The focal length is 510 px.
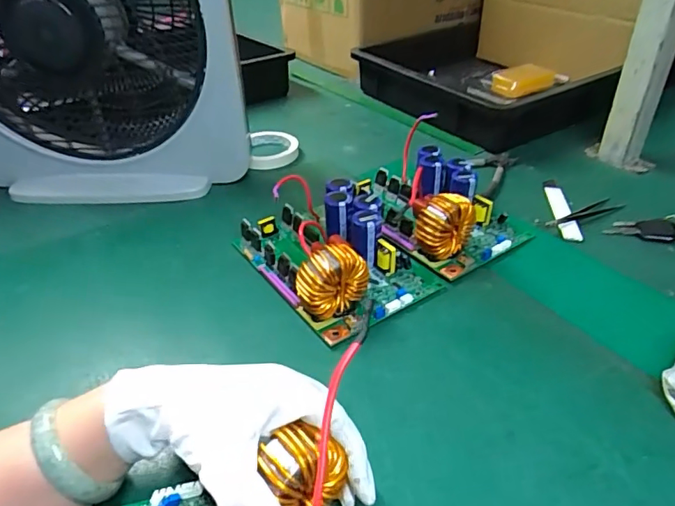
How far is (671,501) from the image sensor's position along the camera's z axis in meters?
0.33

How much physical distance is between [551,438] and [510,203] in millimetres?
365

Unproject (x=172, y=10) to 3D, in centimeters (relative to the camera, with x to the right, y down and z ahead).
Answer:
(-18.0, -26.5, 56.0)

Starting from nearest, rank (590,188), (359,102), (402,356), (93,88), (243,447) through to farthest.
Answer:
(243,447) < (402,356) < (93,88) < (590,188) < (359,102)

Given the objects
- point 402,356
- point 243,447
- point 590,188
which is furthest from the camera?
point 590,188

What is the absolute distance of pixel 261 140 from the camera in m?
0.79

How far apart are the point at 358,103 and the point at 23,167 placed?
0.53m

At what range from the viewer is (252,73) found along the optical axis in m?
0.92

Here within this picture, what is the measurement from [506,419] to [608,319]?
0.16 metres

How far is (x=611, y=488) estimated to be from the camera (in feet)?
1.12

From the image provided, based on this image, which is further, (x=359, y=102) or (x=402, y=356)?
(x=359, y=102)

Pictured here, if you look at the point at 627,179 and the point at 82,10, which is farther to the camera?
the point at 627,179

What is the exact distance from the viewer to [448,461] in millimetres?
364

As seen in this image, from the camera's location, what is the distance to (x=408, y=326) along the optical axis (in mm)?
472

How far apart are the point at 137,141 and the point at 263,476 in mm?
535

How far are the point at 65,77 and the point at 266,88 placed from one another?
1.340 ft

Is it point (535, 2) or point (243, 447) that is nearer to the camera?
point (243, 447)

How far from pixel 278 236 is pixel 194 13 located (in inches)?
10.29

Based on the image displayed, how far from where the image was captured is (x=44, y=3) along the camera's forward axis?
530 millimetres

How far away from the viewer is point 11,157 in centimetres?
65.5

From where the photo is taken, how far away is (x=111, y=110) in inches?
25.16

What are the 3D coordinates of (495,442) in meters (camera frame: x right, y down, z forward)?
(0.115, 0.138, 0.374)

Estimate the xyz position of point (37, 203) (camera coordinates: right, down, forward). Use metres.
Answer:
(-0.389, -0.065, 0.663)
